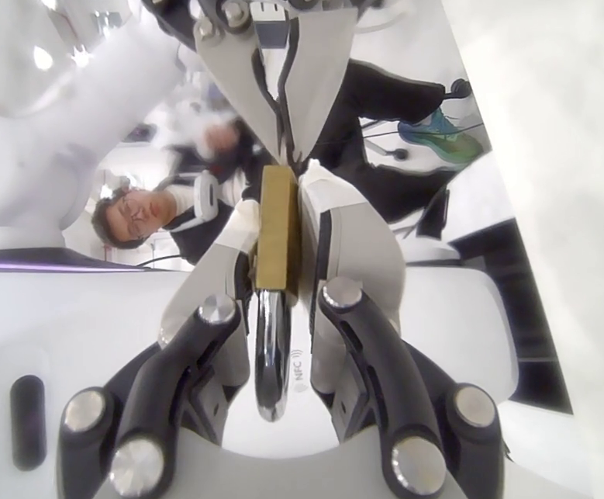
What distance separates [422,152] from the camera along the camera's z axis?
1417mm

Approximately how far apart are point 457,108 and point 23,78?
4.198 meters

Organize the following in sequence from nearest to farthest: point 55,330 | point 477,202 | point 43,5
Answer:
point 55,330, point 477,202, point 43,5

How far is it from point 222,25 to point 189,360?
9.9 cm

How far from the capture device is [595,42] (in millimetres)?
213

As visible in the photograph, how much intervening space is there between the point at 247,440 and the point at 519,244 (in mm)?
559

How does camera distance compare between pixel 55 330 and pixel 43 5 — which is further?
pixel 43 5

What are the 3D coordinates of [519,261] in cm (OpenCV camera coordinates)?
(39.8, 2.2, 68.6)

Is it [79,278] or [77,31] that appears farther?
[77,31]

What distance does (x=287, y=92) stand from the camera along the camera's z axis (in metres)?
0.109

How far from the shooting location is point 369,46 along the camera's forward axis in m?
1.853

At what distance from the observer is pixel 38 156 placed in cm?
36.8

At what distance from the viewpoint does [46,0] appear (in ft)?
11.575

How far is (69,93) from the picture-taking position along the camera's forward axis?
37.9 centimetres

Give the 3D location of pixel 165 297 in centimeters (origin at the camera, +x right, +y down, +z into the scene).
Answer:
(-13.0, 4.5, 35.3)

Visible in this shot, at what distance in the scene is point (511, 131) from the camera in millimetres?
297

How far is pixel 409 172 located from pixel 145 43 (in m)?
0.830

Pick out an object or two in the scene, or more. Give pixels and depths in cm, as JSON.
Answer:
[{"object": "brass lock", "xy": [275, 240], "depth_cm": 9.7}]
